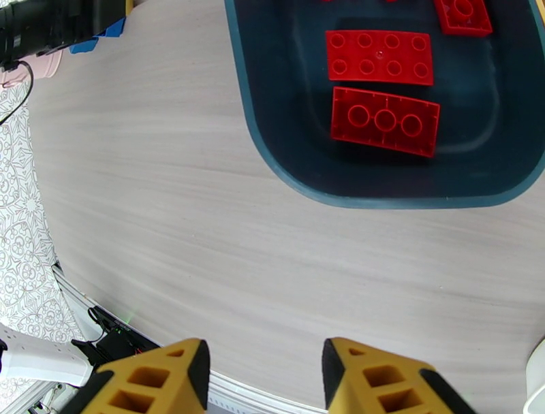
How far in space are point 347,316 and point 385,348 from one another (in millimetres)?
56

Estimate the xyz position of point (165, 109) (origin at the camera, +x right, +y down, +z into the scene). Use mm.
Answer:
(-93, -89, 233)

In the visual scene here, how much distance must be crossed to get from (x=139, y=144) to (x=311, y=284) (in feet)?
0.69

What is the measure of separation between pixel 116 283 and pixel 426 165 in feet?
1.42

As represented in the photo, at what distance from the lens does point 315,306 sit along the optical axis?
24.5cm

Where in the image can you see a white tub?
[537, 371]

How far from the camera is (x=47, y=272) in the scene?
54.0 centimetres

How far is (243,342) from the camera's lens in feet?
1.01

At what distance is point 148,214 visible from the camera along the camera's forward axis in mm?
292

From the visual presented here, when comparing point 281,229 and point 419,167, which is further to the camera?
point 281,229

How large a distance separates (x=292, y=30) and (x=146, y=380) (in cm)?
19.9

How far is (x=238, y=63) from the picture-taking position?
125 mm

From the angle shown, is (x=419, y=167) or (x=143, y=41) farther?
(x=143, y=41)

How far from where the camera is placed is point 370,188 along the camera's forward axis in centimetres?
13.6

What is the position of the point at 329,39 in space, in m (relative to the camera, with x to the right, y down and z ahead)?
(0.034, -0.099, 0.142)

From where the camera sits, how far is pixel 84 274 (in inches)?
17.41

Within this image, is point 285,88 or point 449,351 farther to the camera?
point 449,351

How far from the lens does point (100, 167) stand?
11.97 inches

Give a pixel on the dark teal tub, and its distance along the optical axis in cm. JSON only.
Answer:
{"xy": [272, 163], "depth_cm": 13.7}
